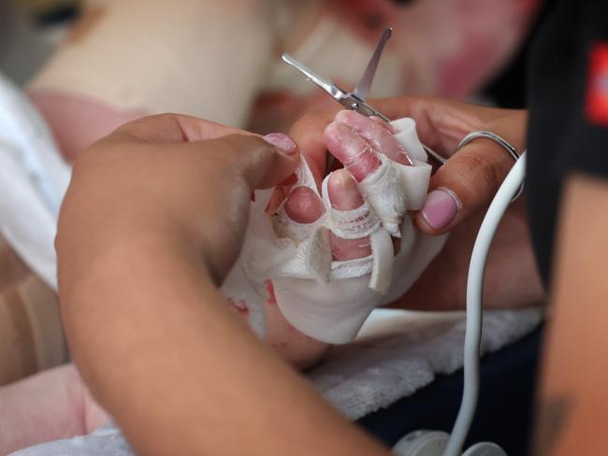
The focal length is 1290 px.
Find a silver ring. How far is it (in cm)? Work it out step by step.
Location: (497, 141)
Opposite edges: (470, 132), (523, 184)
Size in pixels = √((523 − 470)² + (184 − 132)²) = 74 px
Actual size ≈ 2.8 cm
Depth = focal length × actual size ÷ size in pixels = 1290 × 2.8 ÷ 74 = 48.8 cm
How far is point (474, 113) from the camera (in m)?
0.525
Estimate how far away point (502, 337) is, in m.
0.535
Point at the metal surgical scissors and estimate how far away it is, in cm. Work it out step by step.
Location: (359, 89)
Opposite edges: (282, 55), (443, 158)
Size in pixels = √((443 − 282)² + (158 − 55)²) = 191 px
Actual size ≈ 7.3 cm
Depth = focal length × actual size ÷ size in pixels = 1290 × 7.3 ÷ 191 = 49.3 cm
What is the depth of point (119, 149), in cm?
40.4
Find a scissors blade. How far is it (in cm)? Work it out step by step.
Location: (371, 66)
Opposite edges: (358, 97), (389, 27)
Size in pixels = √((389 − 358)² + (97 − 27)²) = 77 px
Actual size ≈ 2.9 cm
Depth = focal length × actual size ÷ size in pixels = 1290 × 2.9 ÷ 77 = 48.6 cm
